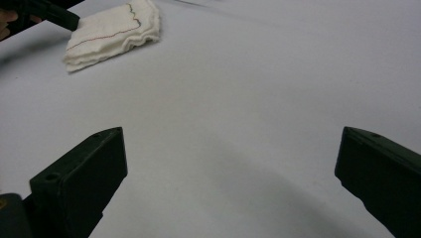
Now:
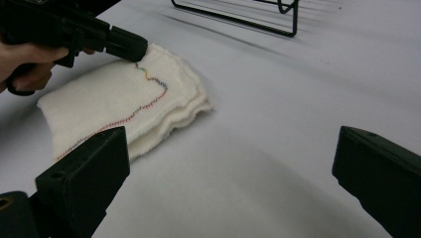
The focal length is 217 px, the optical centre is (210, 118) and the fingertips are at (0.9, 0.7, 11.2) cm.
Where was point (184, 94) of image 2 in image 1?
[142, 27]
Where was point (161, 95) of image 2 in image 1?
[135, 28]
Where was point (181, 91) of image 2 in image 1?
[144, 26]
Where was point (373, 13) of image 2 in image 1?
out of view
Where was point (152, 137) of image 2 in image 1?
[118, 46]
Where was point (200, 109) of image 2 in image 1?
[148, 36]
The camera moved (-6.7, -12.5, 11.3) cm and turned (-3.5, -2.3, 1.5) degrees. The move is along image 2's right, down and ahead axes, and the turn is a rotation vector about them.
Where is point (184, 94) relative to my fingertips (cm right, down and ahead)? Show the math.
Same point in image 1: (142, 27)
Lens distortion: small
Without the rotation = (142, 27) rotated by (3.5, 2.3, -1.5) degrees = (147, 14)
Shift in y = 14 − 94 = -80 px
Pixels from centre = 14 − 118 = -104 px
Depth = (focal length × move down − pixels from centre × move ahead) ÷ shift = (217 × (-12.5) − (-104) × 11.3) ÷ (-80) = (-2712.5 − (-1175.2)) ÷ (-80) = -1537.3 ÷ (-80) = 19.2 cm
Right of the camera = (x − centre x) × depth ÷ focal length = (184 − 210) × 19.2 ÷ 217 = -2.3 cm
Down from the camera = (y − centre y) × depth ÷ focal length = (94 − 118) × 19.2 ÷ 217 = -2.1 cm
From the fingertips = (right, down, depth) − fingertips = (-2.3, -2.1, 19.2) − (0.9, 0.7, 11.2) = (-3.2, -2.8, 8.0) cm
Would the fingertips close on that exact spot? no
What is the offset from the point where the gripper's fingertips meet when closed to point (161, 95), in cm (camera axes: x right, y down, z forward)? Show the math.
Same point in image 1: (135, 28)
Lens distortion: small
Without the rotation = (135, 28) rotated by (3.5, 2.3, -1.5) degrees = (140, 15)
Shift in y = 15 − 95 = -80 px
Pixels from centre = 15 − 118 = -103 px
Depth = (focal length × move down − pixels from centre × move ahead) ÷ shift = (217 × (-12.5) − (-103) × 11.3) ÷ (-80) = (-2712.5 − (-1163.9)) ÷ (-80) = -1548.6 ÷ (-80) = 19.4 cm
Right of the camera = (x − centre x) × depth ÷ focal length = (161 − 210) × 19.4 ÷ 217 = -4.4 cm
Down from the camera = (y − centre y) × depth ÷ focal length = (95 − 118) × 19.4 ÷ 217 = -2.1 cm
From the fingertips = (right, down, depth) − fingertips = (-4.4, -2.1, 19.4) − (0.9, 0.7, 11.2) = (-5.3, -2.8, 8.2) cm
Would the fingertips close on that exact spot? no
